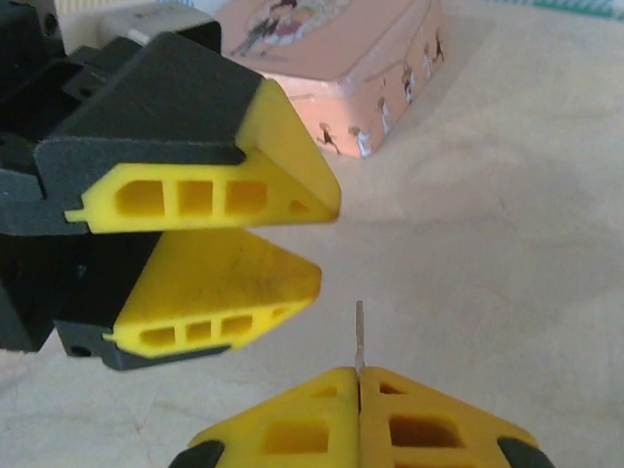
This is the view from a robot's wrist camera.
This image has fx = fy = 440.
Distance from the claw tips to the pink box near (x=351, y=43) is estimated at 13.4 inches.
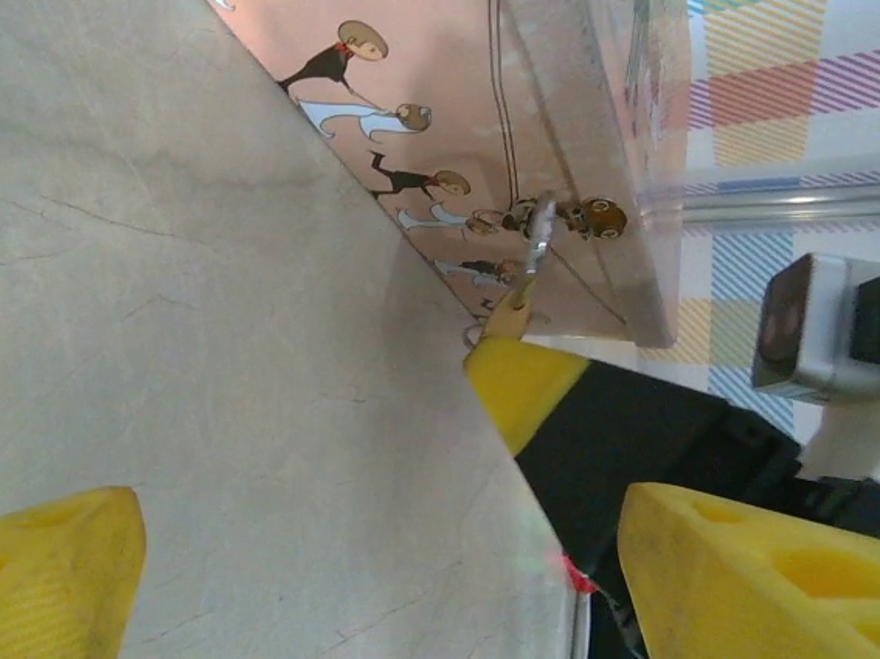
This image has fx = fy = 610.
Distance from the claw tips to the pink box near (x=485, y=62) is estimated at 4.1 inches.
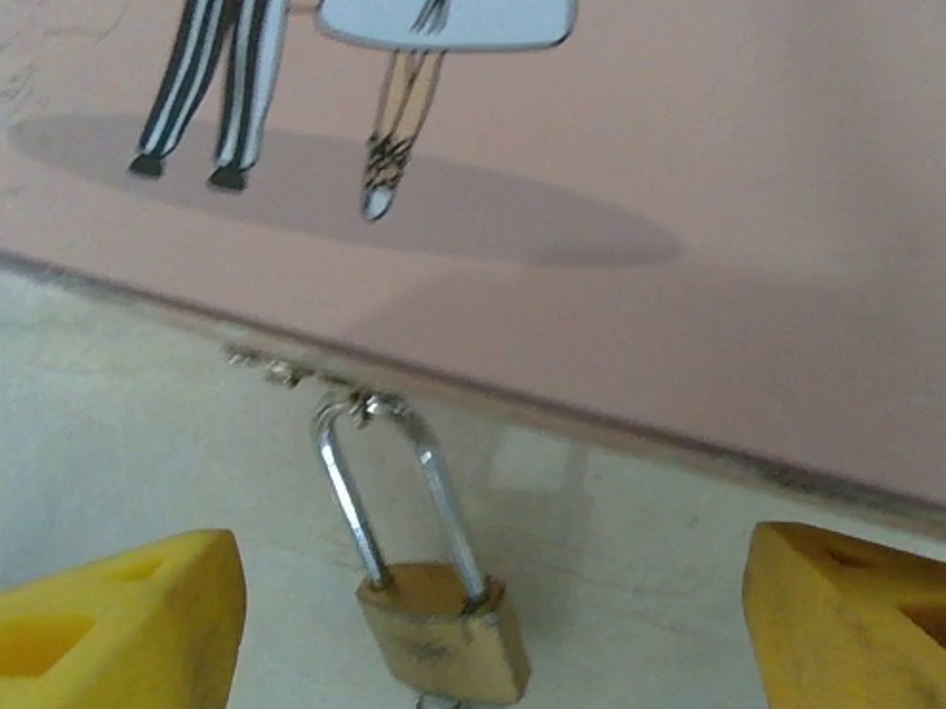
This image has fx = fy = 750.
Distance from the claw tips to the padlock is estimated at 2.2 inches.
